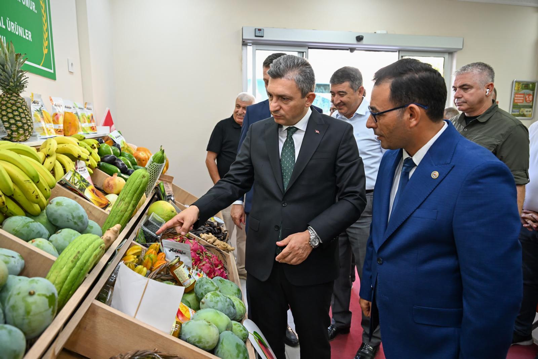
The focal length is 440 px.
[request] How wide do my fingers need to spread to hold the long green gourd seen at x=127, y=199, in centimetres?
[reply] Approximately 6.8 centimetres.
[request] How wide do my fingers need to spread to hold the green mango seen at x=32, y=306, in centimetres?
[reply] Approximately 10.2 centimetres.
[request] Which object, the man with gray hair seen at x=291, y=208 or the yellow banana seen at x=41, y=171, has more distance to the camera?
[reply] The farther one is the man with gray hair.
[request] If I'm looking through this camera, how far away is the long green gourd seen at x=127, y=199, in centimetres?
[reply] The depth is 146.1 centimetres.
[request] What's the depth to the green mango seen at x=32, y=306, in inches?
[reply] Roughly 34.8 inches from the viewpoint.
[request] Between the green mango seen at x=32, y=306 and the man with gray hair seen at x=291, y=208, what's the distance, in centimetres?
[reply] The distance is about 100.6 centimetres.
